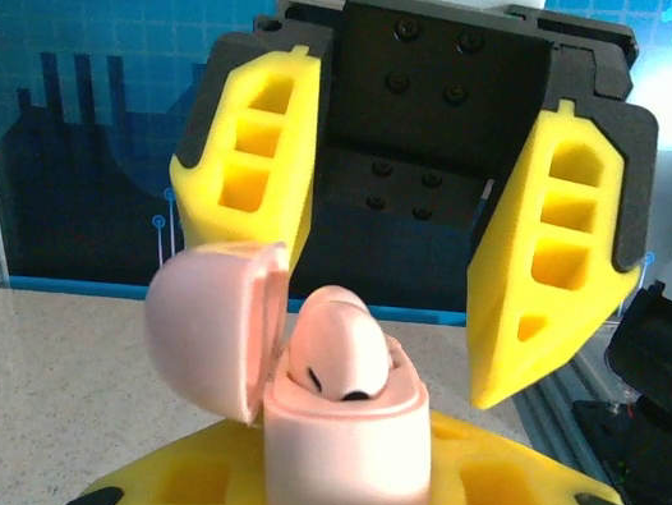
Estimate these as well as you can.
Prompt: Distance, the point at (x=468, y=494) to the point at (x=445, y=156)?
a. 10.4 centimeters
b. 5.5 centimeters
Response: a. 10.4 centimeters

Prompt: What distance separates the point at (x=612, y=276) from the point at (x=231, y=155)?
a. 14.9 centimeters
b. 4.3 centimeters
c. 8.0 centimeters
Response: c. 8.0 centimeters

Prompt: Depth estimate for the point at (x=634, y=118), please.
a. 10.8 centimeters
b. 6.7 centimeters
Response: a. 10.8 centimeters

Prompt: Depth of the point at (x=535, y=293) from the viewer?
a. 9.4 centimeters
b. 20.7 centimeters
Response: a. 9.4 centimeters

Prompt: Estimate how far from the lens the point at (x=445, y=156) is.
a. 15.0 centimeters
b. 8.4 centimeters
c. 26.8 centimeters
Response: a. 15.0 centimeters

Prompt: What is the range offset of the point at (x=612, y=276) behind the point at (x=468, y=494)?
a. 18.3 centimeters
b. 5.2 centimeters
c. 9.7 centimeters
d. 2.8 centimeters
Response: d. 2.8 centimeters

